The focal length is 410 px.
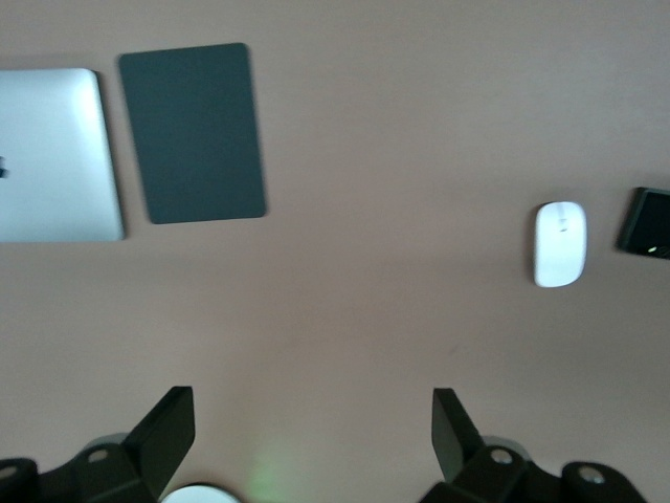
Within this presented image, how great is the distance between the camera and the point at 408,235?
53.1 cm

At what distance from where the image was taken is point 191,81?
1.593 ft

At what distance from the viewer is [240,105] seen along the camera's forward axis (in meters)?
0.491

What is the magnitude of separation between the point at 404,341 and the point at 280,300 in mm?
185

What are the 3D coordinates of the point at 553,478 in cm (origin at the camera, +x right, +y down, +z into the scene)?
(5.5, 5.7, 10.3)

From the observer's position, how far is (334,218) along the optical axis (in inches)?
20.81

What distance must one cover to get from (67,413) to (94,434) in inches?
2.09

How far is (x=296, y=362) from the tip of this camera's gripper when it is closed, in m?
0.438

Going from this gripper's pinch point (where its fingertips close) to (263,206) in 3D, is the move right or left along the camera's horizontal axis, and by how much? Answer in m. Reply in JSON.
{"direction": "left", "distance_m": 0.087}

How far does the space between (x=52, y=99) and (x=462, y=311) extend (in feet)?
1.923

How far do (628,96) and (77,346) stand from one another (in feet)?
2.641

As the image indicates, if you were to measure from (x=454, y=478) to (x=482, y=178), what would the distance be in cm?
46.8

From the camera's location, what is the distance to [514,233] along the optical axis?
1.727ft

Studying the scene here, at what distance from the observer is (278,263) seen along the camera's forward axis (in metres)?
0.548

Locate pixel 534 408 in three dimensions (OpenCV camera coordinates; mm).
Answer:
(291, 226, 598)

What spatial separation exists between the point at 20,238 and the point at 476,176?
0.611 metres

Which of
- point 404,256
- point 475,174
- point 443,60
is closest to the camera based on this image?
point 443,60

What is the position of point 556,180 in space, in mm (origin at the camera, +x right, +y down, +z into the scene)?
(273, -94, 505)

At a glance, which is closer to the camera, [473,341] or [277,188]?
[277,188]

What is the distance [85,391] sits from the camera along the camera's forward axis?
24.28 inches

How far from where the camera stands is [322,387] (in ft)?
1.968

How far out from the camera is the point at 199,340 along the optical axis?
1.921 feet

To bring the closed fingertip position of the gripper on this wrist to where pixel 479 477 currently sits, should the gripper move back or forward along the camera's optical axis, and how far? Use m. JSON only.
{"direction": "back", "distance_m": 0.069}

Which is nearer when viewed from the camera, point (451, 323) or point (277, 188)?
point (277, 188)

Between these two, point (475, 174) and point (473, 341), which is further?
point (473, 341)

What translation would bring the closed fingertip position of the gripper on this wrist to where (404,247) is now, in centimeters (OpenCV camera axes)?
(9.8, -7.3, 37.2)

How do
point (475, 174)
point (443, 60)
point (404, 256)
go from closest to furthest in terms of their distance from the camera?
point (443, 60)
point (475, 174)
point (404, 256)
